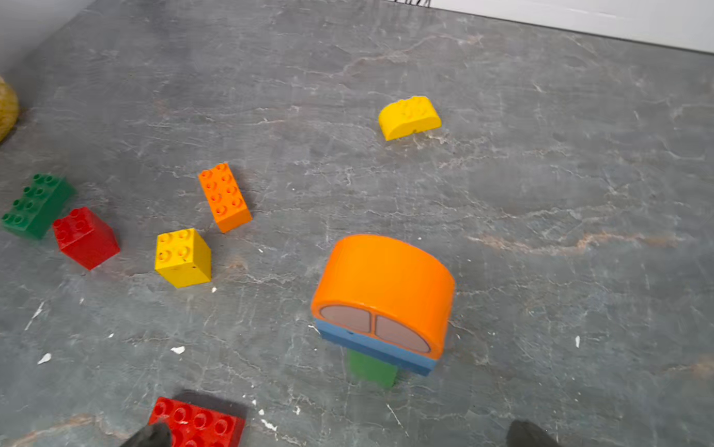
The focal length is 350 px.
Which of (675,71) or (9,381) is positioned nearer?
(9,381)

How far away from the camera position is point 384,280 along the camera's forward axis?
142 millimetres

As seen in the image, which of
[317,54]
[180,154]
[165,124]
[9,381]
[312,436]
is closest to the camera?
[312,436]

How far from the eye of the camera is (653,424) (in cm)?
24.4

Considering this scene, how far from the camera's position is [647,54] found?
1.447 feet

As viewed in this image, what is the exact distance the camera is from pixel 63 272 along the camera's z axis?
0.318 m

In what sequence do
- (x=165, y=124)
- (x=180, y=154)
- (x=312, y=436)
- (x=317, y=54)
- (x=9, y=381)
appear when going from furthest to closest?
(x=317, y=54), (x=165, y=124), (x=180, y=154), (x=9, y=381), (x=312, y=436)

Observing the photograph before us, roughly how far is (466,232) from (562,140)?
0.153m

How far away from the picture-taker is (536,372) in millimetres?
263

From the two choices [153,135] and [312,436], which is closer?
[312,436]

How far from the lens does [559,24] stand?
48.9 cm

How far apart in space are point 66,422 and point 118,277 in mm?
115

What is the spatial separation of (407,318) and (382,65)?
15.27 inches

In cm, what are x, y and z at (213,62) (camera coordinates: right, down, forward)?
(-19.6, -20.2, 47.3)

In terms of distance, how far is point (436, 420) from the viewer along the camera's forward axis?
0.813ft

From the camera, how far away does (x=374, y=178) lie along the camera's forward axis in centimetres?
36.2

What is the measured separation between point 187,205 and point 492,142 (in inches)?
12.83

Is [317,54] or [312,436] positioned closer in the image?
[312,436]

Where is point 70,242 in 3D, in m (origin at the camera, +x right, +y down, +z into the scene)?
(-0.250, 0.016, 0.290)

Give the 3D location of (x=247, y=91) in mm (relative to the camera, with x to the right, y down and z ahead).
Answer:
(-139, -154, 440)

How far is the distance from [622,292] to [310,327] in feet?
0.851

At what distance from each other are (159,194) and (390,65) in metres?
0.311

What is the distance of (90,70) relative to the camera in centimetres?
47.7
